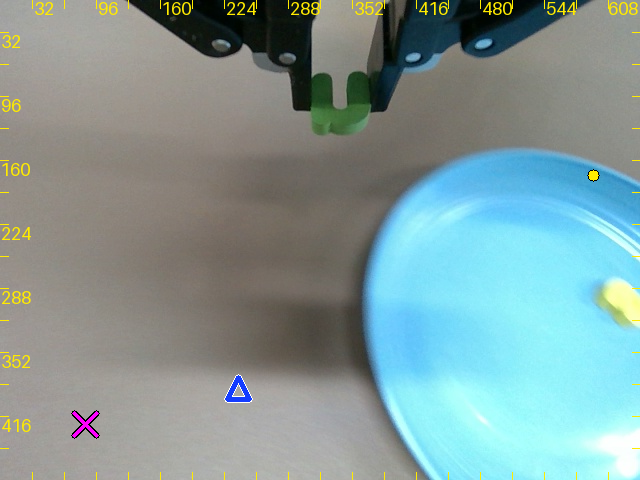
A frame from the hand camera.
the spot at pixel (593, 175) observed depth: 0.219 metres
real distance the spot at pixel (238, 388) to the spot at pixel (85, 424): 0.068 metres
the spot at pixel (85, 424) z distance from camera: 0.171 metres
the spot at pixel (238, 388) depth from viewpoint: 0.181 metres
